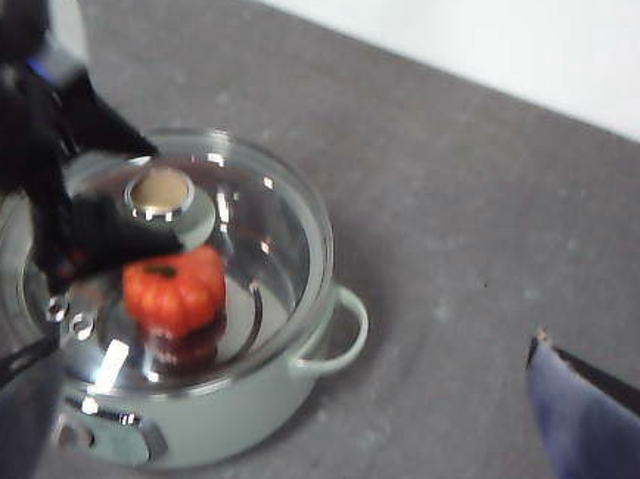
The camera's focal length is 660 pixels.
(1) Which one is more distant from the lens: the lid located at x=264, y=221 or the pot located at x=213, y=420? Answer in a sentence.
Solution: It would be the lid.
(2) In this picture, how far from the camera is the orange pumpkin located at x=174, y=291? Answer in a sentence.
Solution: The camera is 0.488 m from the orange pumpkin located at x=174, y=291.
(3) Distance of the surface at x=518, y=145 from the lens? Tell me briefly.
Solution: Close to 0.768 m.
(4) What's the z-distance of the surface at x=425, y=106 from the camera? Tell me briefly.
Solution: Roughly 0.801 m from the viewpoint.
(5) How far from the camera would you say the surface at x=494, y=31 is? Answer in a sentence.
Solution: I'd say 0.792 m.
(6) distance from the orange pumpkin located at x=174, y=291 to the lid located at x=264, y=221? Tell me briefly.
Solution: Close to 0.105 m.
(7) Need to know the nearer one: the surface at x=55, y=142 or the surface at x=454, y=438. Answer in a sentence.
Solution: I'd say the surface at x=55, y=142.
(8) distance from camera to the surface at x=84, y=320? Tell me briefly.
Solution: 0.479 m or so.
